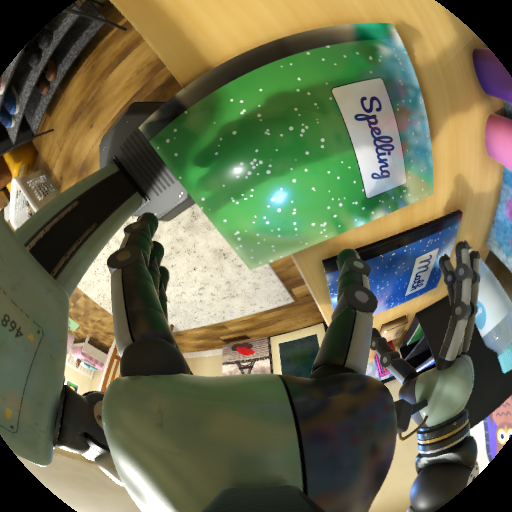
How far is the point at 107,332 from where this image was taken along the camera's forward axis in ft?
7.840

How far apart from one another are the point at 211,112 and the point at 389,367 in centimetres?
32.4

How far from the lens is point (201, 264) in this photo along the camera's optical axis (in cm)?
125.0

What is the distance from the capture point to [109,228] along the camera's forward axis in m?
0.451

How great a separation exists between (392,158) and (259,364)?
213.7 centimetres

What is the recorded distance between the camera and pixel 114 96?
503mm

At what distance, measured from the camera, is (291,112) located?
0.111m

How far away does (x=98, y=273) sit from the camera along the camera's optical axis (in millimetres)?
1340

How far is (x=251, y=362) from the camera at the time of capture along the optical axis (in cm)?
189.1

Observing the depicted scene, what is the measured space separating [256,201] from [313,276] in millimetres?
133

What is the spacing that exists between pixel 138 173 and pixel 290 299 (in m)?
1.375

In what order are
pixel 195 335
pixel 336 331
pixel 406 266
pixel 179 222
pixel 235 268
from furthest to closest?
pixel 195 335 → pixel 235 268 → pixel 179 222 → pixel 406 266 → pixel 336 331

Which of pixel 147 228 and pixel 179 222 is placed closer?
pixel 147 228

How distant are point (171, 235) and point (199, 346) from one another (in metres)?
1.851

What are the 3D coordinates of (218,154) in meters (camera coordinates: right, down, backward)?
(-0.030, -0.081, -0.134)

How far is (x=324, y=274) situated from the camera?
0.239 m

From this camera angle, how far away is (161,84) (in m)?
0.523

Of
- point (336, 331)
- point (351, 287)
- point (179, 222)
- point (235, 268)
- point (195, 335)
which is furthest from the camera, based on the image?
point (195, 335)

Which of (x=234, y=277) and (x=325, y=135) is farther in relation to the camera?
(x=234, y=277)

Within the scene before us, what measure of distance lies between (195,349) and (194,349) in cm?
1.8

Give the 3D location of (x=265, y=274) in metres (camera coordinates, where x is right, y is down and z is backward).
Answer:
(0.066, 0.129, -1.311)

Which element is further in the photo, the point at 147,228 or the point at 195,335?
the point at 195,335

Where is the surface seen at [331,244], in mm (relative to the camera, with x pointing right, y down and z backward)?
(87, -13, -206)
